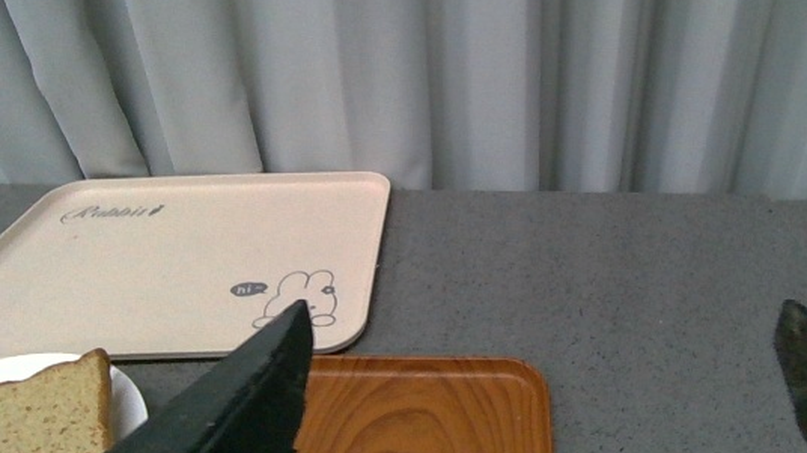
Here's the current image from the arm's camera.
Where do I need to move, side to side and up and down, to be pointing at the orange tray near (423, 444) in metres? Round it. -> left: 0.05, down: 0.28
How far must the jaws travel forward to reach the level of the orange tray near (423, 444) in metres? Round it. Just the number. -> 0.18
